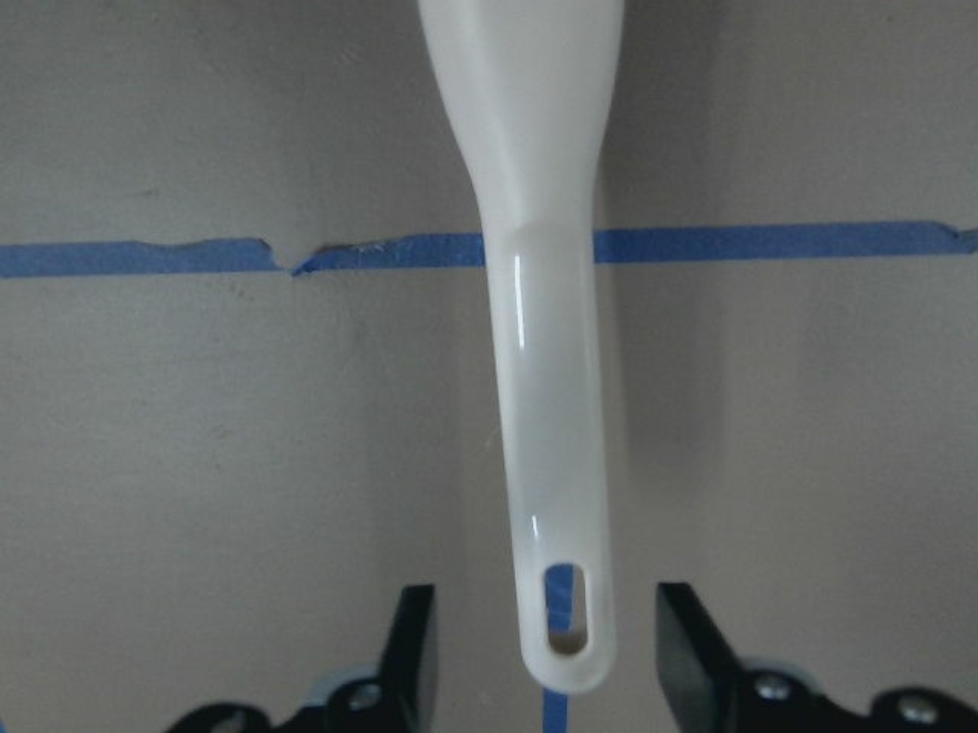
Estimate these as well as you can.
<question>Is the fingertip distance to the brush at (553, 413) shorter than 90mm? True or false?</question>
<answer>true</answer>
